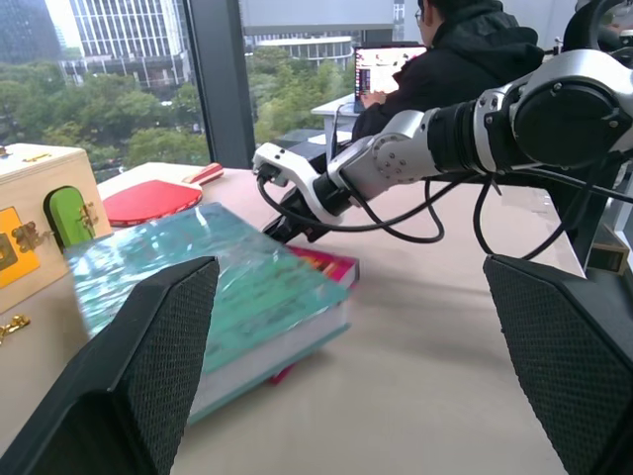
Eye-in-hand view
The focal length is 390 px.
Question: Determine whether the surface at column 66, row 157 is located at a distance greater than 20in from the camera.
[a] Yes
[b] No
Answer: b

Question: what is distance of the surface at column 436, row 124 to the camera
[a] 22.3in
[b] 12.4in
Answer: b

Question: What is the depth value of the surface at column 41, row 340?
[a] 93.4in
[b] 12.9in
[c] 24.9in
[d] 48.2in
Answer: b

